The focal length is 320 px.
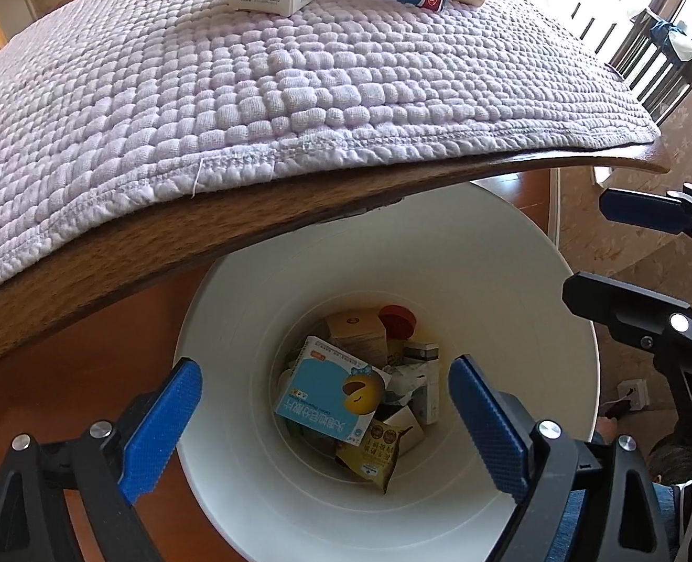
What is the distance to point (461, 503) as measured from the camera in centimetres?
20.8

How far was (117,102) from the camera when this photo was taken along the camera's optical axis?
3.87 inches

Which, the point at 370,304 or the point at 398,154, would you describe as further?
the point at 370,304

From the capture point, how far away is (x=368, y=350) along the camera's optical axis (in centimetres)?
33.5

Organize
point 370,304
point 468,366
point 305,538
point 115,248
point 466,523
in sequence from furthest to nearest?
point 370,304
point 466,523
point 305,538
point 468,366
point 115,248

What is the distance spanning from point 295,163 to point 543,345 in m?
0.236

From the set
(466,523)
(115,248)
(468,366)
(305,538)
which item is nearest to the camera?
(115,248)

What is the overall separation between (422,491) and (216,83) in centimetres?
33.4

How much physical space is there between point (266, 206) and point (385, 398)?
0.276m

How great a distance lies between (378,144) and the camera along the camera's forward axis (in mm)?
102

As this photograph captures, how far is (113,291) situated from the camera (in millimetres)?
78

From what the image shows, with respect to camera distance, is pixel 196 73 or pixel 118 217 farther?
pixel 196 73

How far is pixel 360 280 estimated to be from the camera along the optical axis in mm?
329

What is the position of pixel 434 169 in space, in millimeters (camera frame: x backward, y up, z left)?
(-109, 40, -33)

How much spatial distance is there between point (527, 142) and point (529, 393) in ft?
0.686

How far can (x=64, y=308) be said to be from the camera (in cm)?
7.3

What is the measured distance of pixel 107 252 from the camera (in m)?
0.082

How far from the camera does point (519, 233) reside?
0.207m

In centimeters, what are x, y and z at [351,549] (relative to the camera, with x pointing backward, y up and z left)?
(-16.2, -18.2, -0.8)

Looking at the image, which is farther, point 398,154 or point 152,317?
point 152,317

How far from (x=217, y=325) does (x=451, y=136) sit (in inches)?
5.73

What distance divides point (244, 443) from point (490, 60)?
0.966 ft

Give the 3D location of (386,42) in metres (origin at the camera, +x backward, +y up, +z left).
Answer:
(-0.133, 0.124, -0.024)
